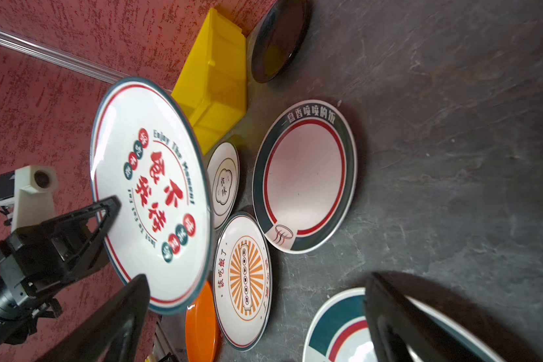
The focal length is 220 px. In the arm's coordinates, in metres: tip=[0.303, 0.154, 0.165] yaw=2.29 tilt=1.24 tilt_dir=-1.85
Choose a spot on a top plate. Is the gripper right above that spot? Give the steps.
Top plate: pixel (339, 341)
Where the gripper would land: (418, 282)
Error right in the picture: about -0.080 m
Error up in the picture: about -0.047 m
Picture right, in the arm's axes = (cos(yaw), sin(yaw)) = (cos(2.29), sin(2.29)) = (-0.659, 0.752)
Picture up, in the arm's axes = (-sin(yaw), cos(yaw)) = (-0.752, -0.659)
Move = error right * picture right + error up * picture up = -0.080 * (-0.659, 0.752) + (-0.047) * (-0.752, -0.659) = (0.088, -0.029) m
Goal = tip + move = (0.303, 0.154) + (0.088, -0.029) = (0.391, 0.125) m
Distance to move = sqrt(0.088^2 + (-0.029)^2) = 0.093 m
Lined up (within 0.02 m)? 0.093 >= 0.02, so no
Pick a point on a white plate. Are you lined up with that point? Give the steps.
White plate: pixel (223, 167)
Where the gripper would land: (418, 282)
Error right in the picture: about -0.327 m
Error up in the picture: about 0.215 m
Picture right, in the arm's axes = (cos(yaw), sin(yaw)) = (cos(2.29), sin(2.29)) = (-0.659, 0.752)
Picture up, in the arm's axes = (-sin(yaw), cos(yaw)) = (-0.752, -0.659)
Move = error right * picture right + error up * picture up = -0.327 * (-0.659, 0.752) + 0.215 * (-0.752, -0.659) = (0.054, -0.388) m
Goal = tip + move = (0.303, 0.154) + (0.054, -0.388) = (0.357, -0.234) m
Distance to move = sqrt(0.054^2 + (-0.388)^2) = 0.392 m
Lined up (within 0.02 m)? 0.392 >= 0.02, so no
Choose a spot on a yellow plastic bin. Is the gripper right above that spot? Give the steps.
Yellow plastic bin: pixel (210, 88)
Where the gripper would land: (418, 282)
Error right in the picture: about -0.218 m
Error up in the picture: about 0.304 m
Picture right, in the arm's axes = (cos(yaw), sin(yaw)) = (cos(2.29), sin(2.29)) = (-0.659, 0.752)
Picture up, in the arm's axes = (-sin(yaw), cos(yaw)) = (-0.752, -0.659)
Move = error right * picture right + error up * picture up = -0.218 * (-0.659, 0.752) + 0.304 * (-0.752, -0.659) = (-0.085, -0.364) m
Goal = tip + move = (0.303, 0.154) + (-0.085, -0.364) = (0.218, -0.210) m
Distance to move = sqrt((-0.085)^2 + (-0.364)^2) = 0.374 m
Lined up (within 0.02 m)? 0.374 >= 0.02, so no
